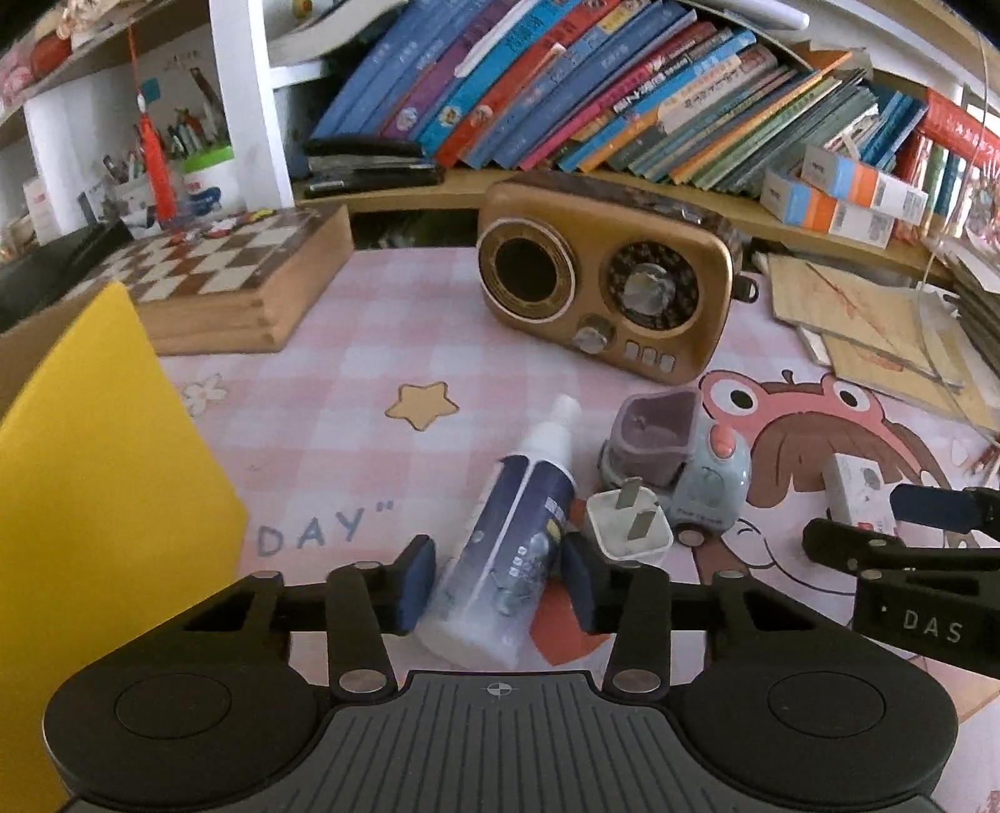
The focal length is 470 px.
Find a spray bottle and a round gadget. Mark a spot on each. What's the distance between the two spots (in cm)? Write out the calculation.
Spray bottle: at (487, 594), depth ≈ 12.5 cm
Round gadget: at (525, 266), depth ≈ 22.7 cm
Difference across the image ≈ 13.0 cm
Depth difference = 22.7 - 12.5 = 10.2 cm
Distance = √(difference across the image² + depth difference²) = √(13.0² + 10.2²) = 16.5 cm
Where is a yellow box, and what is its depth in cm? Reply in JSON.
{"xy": [123, 523], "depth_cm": 9.6}
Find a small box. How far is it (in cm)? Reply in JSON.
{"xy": [852, 182], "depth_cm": 28.1}
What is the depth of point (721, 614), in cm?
7.6
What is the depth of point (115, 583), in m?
0.088
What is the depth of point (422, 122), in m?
0.346
